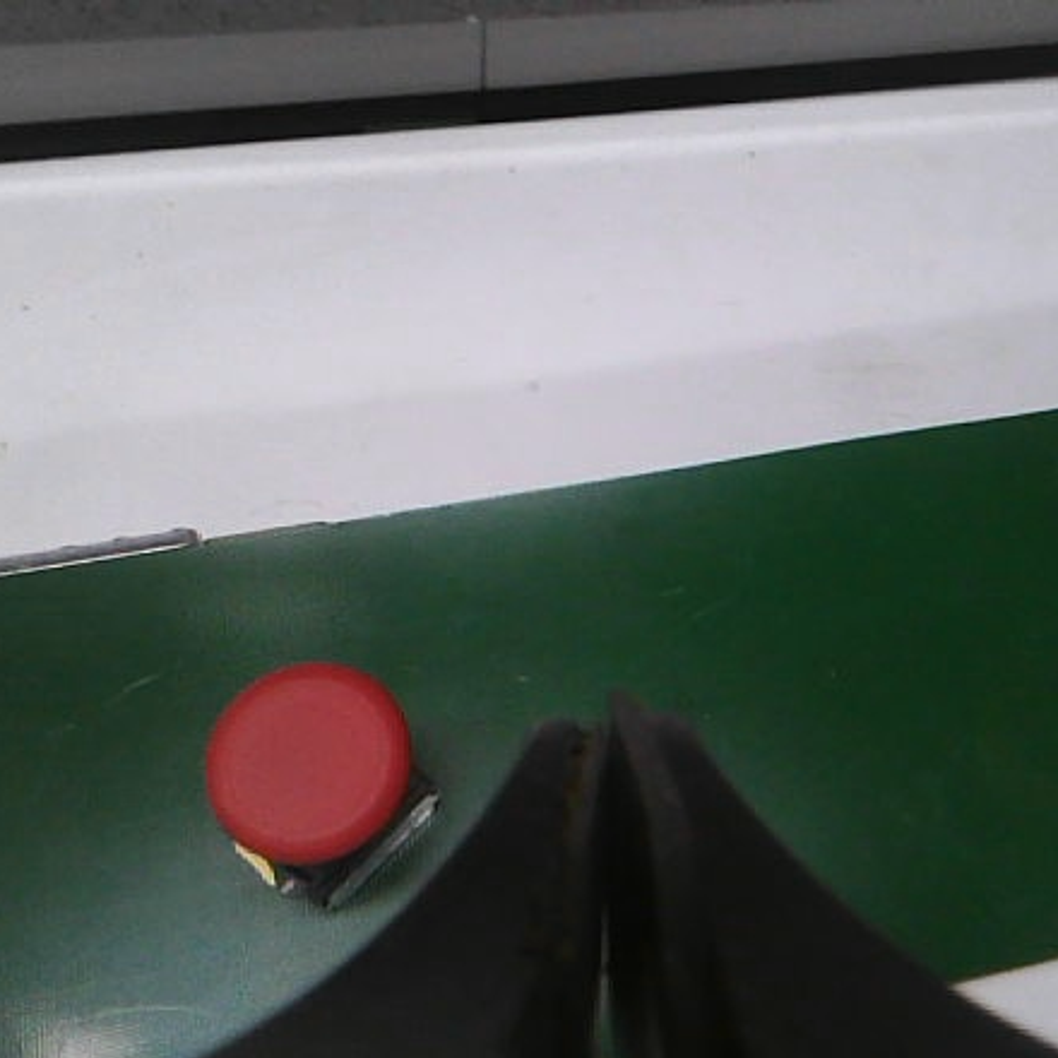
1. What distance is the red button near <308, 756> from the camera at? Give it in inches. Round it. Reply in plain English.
In this image, the depth of the red button near <308, 756> is roughly 9 inches.
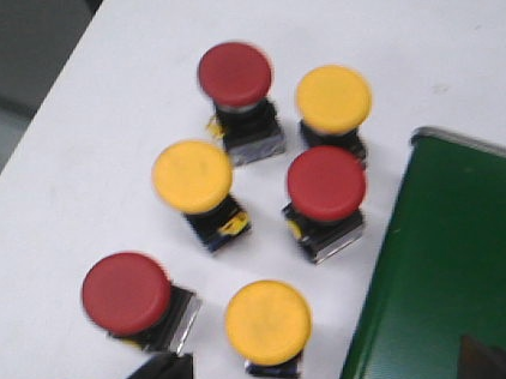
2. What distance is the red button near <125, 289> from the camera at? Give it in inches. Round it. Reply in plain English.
In this image, the depth of the red button near <125, 289> is roughly 10 inches.
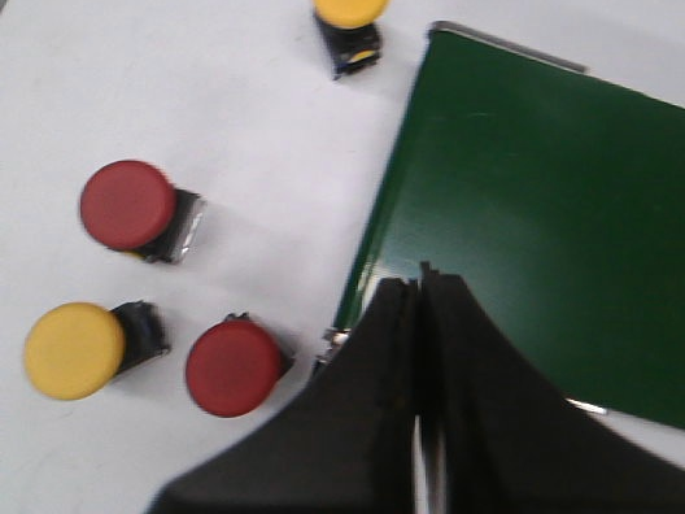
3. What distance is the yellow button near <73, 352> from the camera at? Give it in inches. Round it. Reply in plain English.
In this image, the depth of the yellow button near <73, 352> is roughly 10 inches.
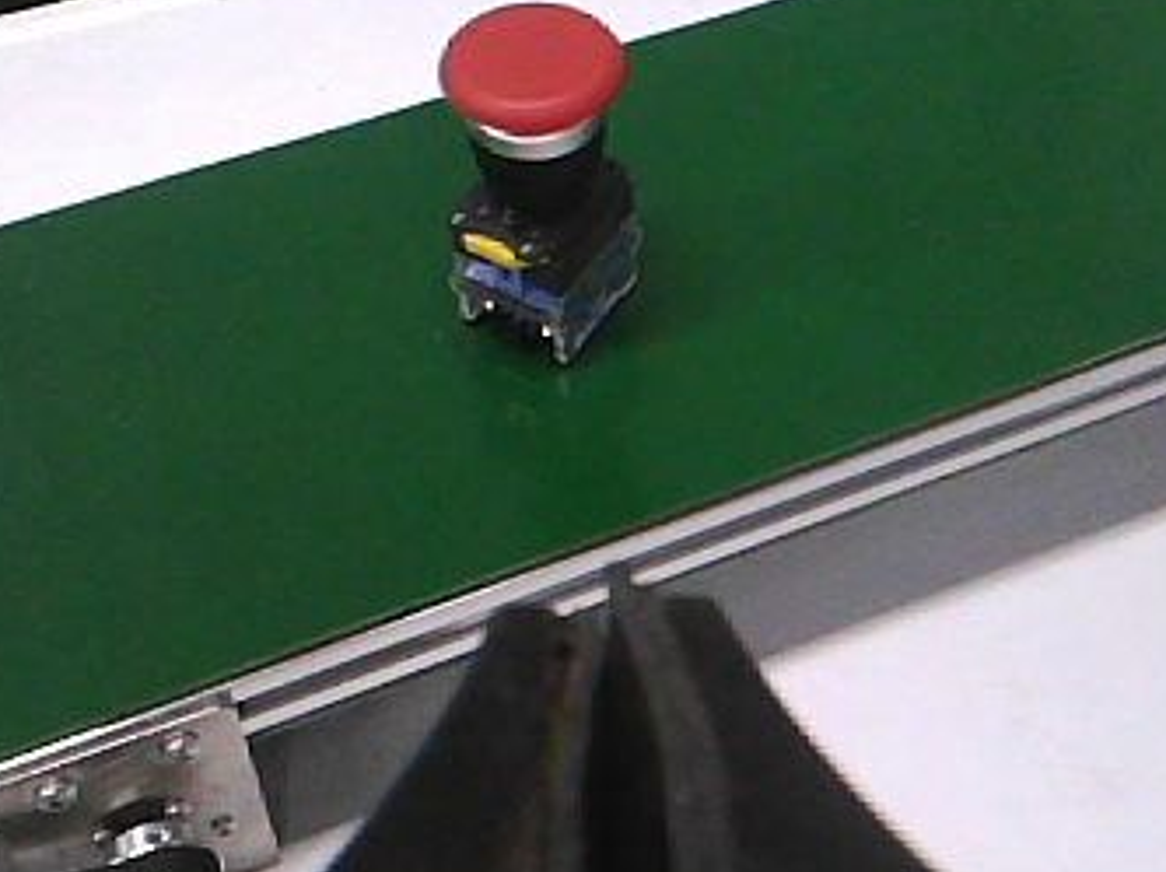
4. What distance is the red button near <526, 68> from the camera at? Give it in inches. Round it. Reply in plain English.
In this image, the depth of the red button near <526, 68> is roughly 13 inches.
